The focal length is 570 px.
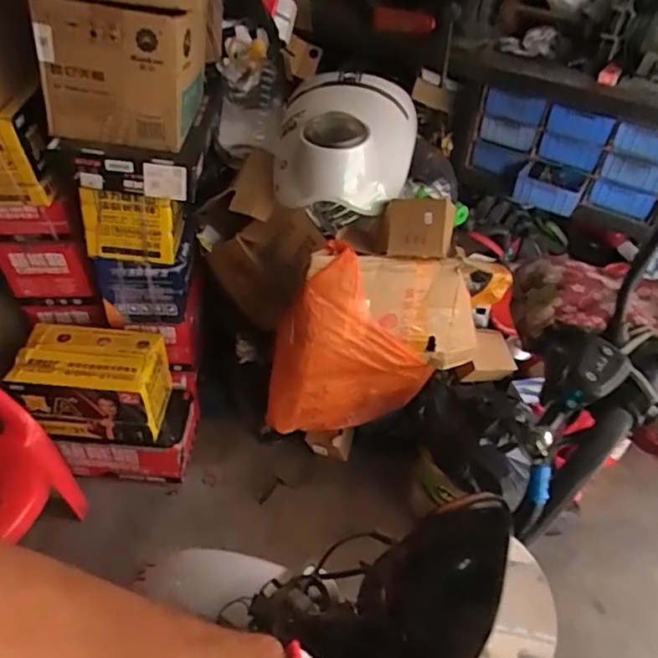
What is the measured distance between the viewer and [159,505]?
161.6 centimetres

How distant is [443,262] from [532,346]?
814mm

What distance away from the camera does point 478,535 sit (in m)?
0.398

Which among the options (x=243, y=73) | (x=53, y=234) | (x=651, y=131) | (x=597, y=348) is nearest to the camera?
(x=597, y=348)

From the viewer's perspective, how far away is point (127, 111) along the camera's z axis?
1.122 m

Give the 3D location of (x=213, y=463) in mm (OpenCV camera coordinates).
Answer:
(-341, 395, 1687)

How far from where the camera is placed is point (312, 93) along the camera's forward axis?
1.385 metres

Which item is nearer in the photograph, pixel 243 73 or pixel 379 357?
pixel 379 357

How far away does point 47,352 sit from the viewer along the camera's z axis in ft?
4.568

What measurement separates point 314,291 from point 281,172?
1.037ft

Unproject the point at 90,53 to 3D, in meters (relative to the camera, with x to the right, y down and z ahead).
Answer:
(-0.430, -0.497, 1.035)

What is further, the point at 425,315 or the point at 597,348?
the point at 425,315

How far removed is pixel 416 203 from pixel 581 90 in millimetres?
980

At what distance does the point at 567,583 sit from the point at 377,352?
2.572 feet

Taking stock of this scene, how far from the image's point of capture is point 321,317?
129.2cm

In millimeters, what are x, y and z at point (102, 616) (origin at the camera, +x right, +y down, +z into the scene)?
(-116, 148, 294)

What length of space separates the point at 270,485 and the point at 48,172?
998 millimetres

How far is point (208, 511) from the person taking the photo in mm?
1627

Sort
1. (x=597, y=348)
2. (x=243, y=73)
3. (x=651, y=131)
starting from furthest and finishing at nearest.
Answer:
(x=651, y=131) → (x=243, y=73) → (x=597, y=348)

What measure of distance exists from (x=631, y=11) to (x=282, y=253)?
1280 mm

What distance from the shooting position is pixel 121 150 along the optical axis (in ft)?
3.677

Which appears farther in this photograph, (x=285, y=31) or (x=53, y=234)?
(x=285, y=31)

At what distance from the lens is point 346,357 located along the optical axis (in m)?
1.355
